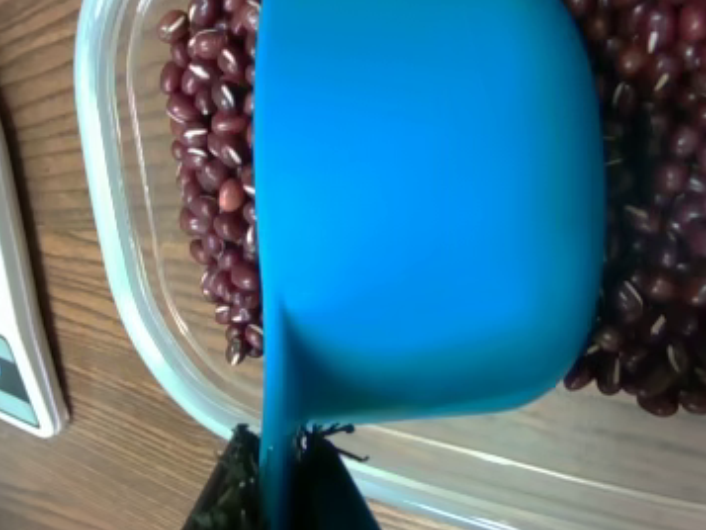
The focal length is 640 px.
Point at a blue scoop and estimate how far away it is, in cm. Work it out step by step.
Pixel: (432, 178)
Edges: (261, 264), (603, 256)
Size in pixels = sqrt((603 - 261)**2 + (264 - 256)**2) = 342 px
Real size ~ 5.1 cm
Depth = focal length * real size / size in pixels = 640 * 5.1 / 342 = 9.5 cm
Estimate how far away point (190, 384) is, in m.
0.149
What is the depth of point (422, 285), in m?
0.091
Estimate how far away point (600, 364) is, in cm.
12.1
